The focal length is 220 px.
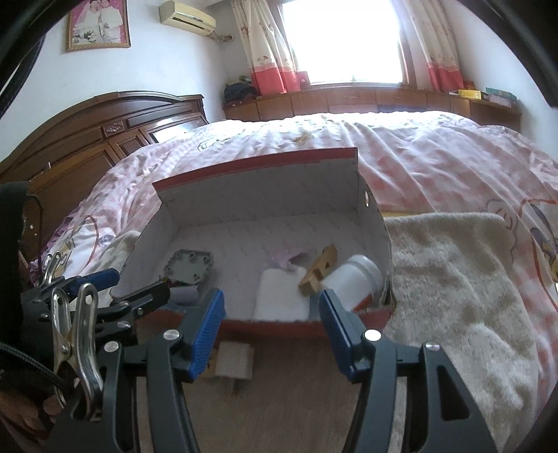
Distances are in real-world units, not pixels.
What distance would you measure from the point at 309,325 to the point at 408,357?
0.248 ft

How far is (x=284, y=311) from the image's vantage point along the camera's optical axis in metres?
0.152

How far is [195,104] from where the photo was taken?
5.246 ft

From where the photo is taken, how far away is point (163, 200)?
288 mm

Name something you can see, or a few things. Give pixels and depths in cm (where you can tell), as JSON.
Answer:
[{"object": "wooden cube", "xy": [234, 360], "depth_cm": 14.2}, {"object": "open cardboard box", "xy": [265, 195], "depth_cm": 26.3}, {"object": "white jar", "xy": [351, 279], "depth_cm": 14.7}, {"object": "cream towel", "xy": [452, 279]}, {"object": "grey studded plate", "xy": [190, 266], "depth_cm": 23.2}, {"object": "wooden headboard", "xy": [105, 139], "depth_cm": 85.1}]

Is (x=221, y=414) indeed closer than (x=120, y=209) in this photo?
Yes

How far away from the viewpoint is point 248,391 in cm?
14.1

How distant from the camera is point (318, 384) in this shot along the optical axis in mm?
133

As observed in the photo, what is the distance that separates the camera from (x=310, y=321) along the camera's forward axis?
126mm

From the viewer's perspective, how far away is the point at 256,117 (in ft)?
6.946

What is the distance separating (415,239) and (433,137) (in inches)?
12.91

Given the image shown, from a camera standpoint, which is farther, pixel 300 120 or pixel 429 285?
pixel 300 120

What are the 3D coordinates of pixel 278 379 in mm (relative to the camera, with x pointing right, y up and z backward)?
(7, -113, -144)

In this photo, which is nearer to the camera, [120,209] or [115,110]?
[120,209]

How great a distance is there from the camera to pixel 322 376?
5.40 inches

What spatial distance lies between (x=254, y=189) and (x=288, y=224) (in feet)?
0.197

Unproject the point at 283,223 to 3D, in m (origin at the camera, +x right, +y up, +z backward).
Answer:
(0.017, 0.019, -0.272)

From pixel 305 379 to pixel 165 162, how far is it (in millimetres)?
772
